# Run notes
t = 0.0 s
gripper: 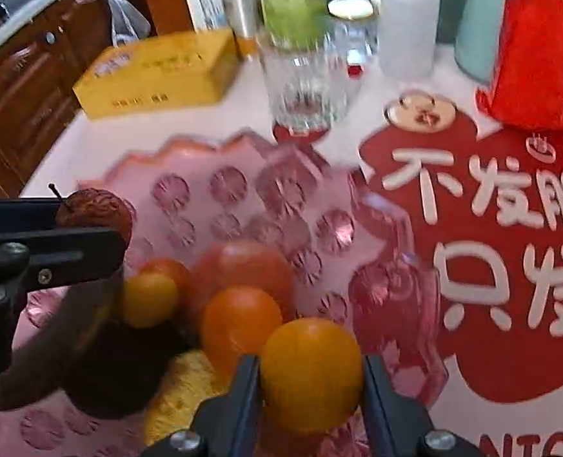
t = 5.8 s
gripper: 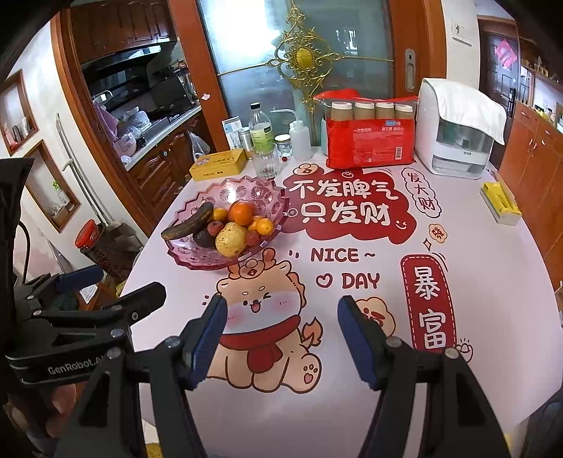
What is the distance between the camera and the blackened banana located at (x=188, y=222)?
15.7 inches.
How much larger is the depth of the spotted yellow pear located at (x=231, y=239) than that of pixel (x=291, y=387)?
5.0 inches.
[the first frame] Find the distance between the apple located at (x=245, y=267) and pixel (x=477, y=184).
8.5 inches.
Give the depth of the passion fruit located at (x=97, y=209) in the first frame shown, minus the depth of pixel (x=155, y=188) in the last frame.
-47.4 inches.
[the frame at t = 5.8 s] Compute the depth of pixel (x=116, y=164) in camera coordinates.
35.9 inches.
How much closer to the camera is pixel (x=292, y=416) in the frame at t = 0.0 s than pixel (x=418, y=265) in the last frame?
10.2 inches.
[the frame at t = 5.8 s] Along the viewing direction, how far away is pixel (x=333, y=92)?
18.2 inches.
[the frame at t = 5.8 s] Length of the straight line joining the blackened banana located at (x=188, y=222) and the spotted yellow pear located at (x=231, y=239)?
3.9 inches.
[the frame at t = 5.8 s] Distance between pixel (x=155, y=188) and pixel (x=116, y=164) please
17.7 inches.
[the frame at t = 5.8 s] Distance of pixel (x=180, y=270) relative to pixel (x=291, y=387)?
13.3 inches.
